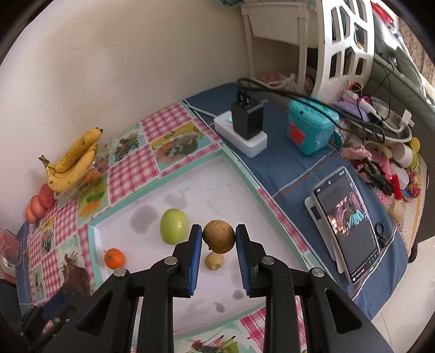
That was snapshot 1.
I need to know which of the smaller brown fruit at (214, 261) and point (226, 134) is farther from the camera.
point (226, 134)
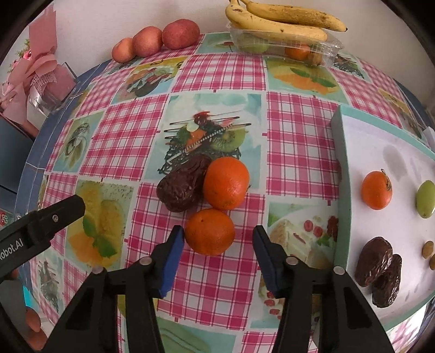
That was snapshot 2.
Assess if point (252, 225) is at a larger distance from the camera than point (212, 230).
yep
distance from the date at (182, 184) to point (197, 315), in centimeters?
11.2 centimetres
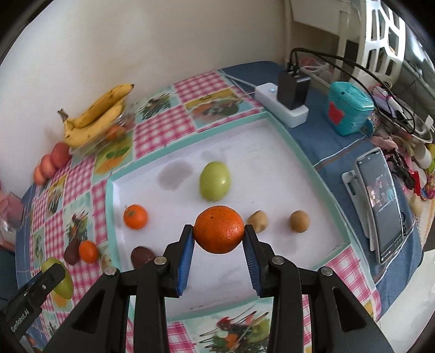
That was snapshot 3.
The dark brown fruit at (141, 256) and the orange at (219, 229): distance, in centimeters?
13.2 centimetres
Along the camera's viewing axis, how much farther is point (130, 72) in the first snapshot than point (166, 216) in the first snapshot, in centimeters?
10.1 centimetres
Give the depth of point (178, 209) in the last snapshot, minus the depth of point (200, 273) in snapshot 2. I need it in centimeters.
10.0 centimetres
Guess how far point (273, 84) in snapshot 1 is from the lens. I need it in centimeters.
39.6 centimetres
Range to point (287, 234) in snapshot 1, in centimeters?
18.5 centimetres
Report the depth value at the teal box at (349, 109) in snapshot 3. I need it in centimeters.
18.9 centimetres
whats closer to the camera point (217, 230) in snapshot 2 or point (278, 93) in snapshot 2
point (217, 230) in snapshot 2
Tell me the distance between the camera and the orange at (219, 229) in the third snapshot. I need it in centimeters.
10.0 centimetres
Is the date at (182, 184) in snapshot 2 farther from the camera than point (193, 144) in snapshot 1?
nope
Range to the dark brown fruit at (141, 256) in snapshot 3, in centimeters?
17.5 centimetres
